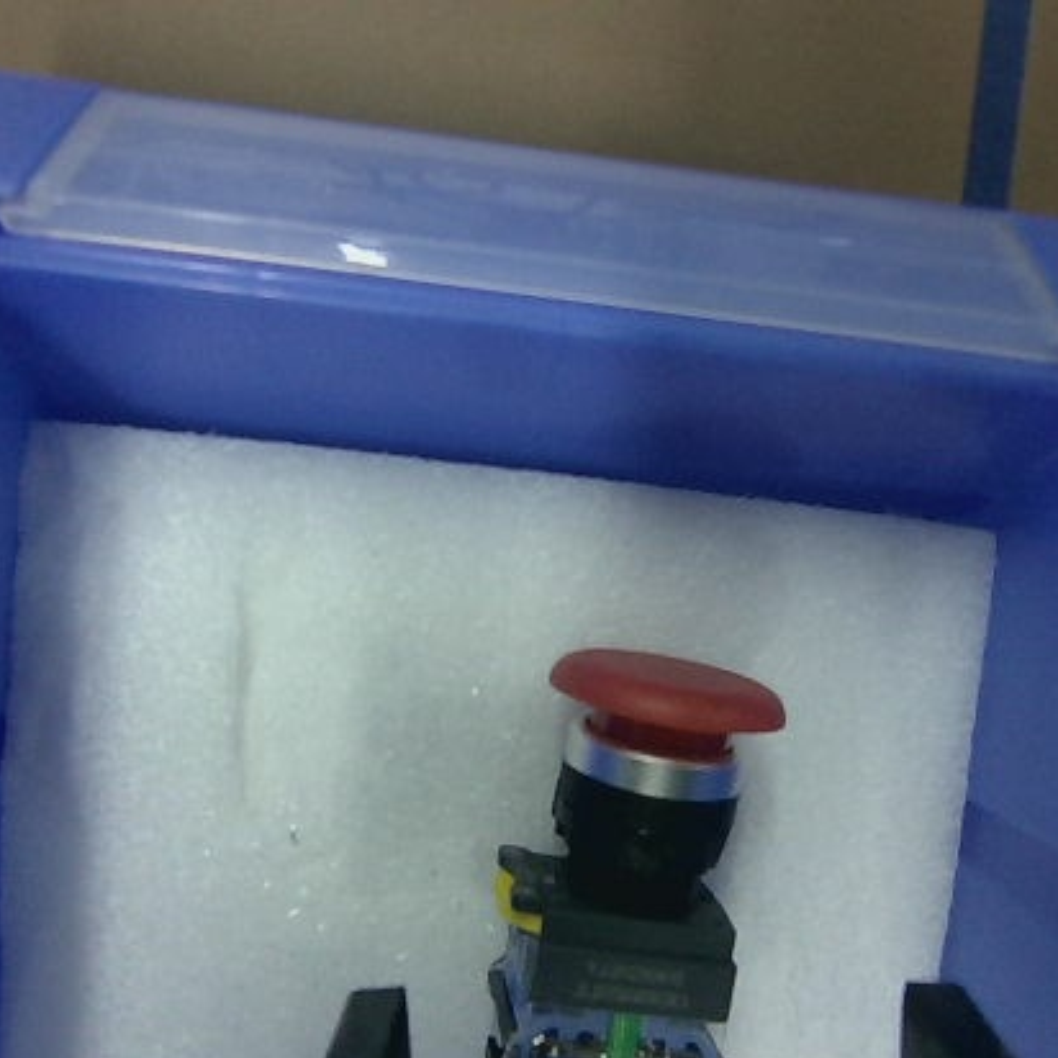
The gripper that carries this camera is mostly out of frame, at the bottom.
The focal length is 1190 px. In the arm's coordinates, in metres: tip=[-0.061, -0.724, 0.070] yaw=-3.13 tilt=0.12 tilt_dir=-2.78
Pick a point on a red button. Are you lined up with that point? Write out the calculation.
Red button: at (630, 874)
Spot straight below the gripper: (618, 967)
Error right in the image ≈ 0.002 m
Error up in the image ≈ 0.015 m
Image right, in the arm's axes = (cos(yaw), sin(yaw)) = (cos(-3.13), sin(-3.13)) = (-1.000, -0.012)
Image up, in the arm's axes = (-sin(yaw), cos(yaw)) = (0.012, -1.000)
Move = error right * image right + error up * image up = 0.002 * (-1.000, -0.012) + 0.015 * (0.012, -1.000) = (-0.002, -0.015) m
Target = tip + move = (-0.061, -0.724) + (-0.002, -0.015) = (-0.063, -0.739) m
Length of the move = sqrt((-0.002)^2 + (-0.015)^2) = 0.015 m
Lined up (within 0.02 m)? 0.015 < 0.02, so yes
